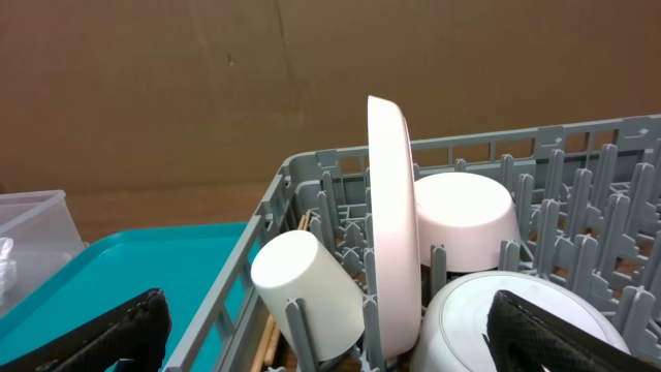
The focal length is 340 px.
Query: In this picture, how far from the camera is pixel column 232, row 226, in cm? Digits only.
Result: 49.0
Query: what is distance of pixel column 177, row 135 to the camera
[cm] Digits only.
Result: 65.0
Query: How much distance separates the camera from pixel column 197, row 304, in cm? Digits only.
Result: 37.1
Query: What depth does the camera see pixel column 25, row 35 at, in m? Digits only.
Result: 0.600
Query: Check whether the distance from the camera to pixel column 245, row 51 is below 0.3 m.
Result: No
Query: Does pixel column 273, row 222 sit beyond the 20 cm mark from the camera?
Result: Yes
